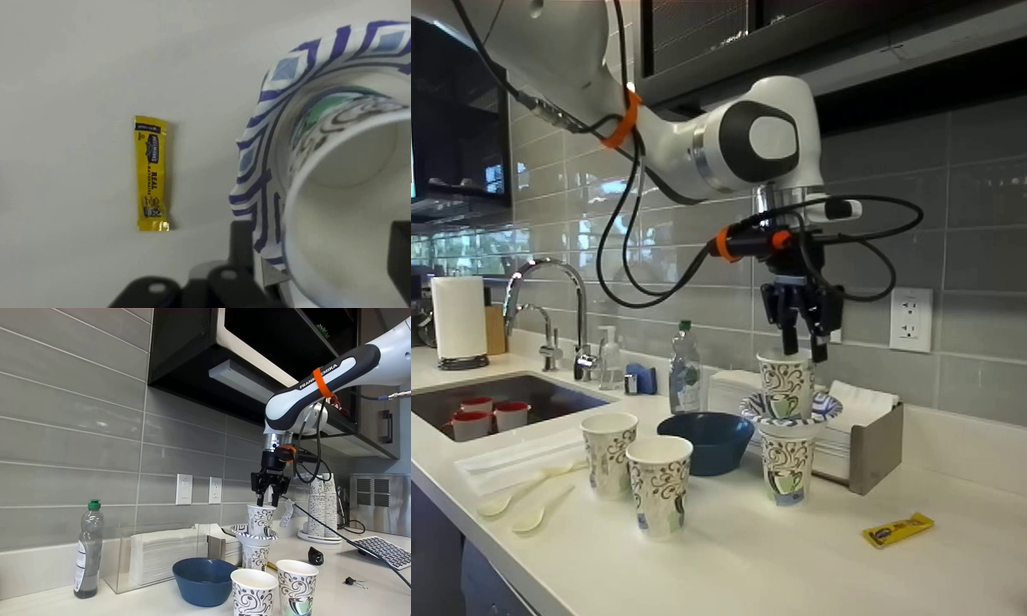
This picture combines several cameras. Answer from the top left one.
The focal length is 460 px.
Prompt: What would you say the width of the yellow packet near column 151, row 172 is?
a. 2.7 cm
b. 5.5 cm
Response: a.

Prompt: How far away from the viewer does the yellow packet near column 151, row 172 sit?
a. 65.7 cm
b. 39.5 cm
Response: b.

